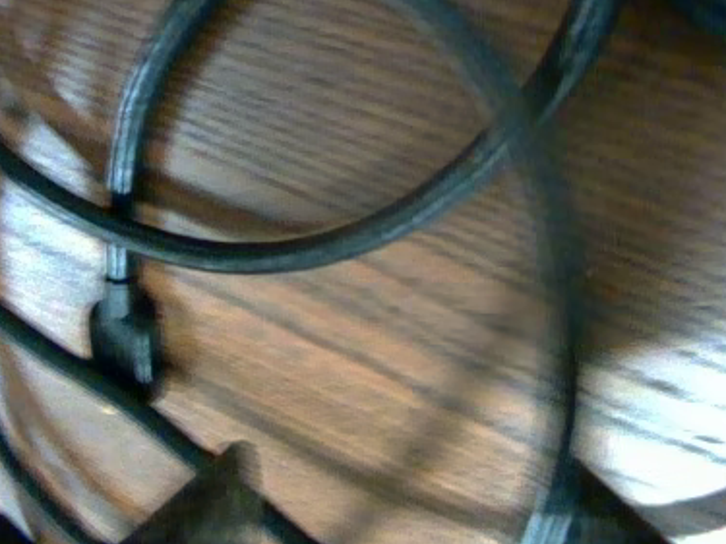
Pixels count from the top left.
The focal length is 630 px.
Depth estimate for pixel (x=610, y=378), please. Answer in centimetres. Roughly is fine. Answer: 10 centimetres.
More than 19 centimetres between the camera and pixel (x=421, y=256)? Answer: No.
Quick one: depth of pixel (x=84, y=316) in centimetres? Roughly is fine. Answer: 15 centimetres.
